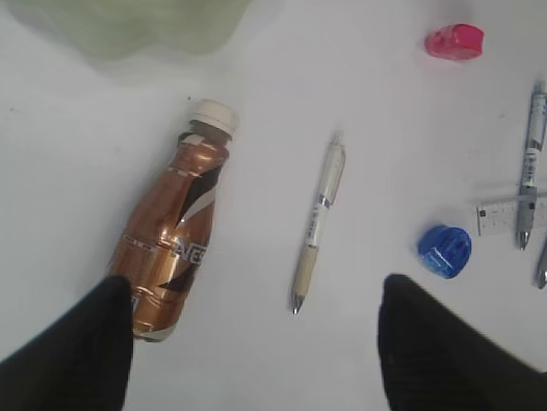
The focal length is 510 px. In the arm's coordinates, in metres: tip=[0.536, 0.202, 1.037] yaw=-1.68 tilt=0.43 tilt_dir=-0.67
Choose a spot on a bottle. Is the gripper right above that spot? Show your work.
Bottle: pixel (161, 247)
Where the gripper would land: (172, 225)
Gap right in the picture ≈ -0.007 m
Gap up in the picture ≈ -0.014 m
Picture right, in the arm's axes = (cos(yaw), sin(yaw)) = (cos(-1.68), sin(-1.68)) = (-0.109, -0.994)
Picture up, in the arm's axes = (-sin(yaw), cos(yaw)) = (0.994, -0.109)
Move = gap right · picture right + gap up · picture up = -0.007 · (-0.109, -0.994) + (-0.014) · (0.994, -0.109) = (-0.013, 0.008) m
Goal = tip + move = (0.536, 0.202) + (-0.013, 0.008) = (0.523, 0.210) m
Distance to move = √((-0.013)² + 0.008²) = 0.015 m
Lined up (within 0.02 m)? 0.015 < 0.02, so yes
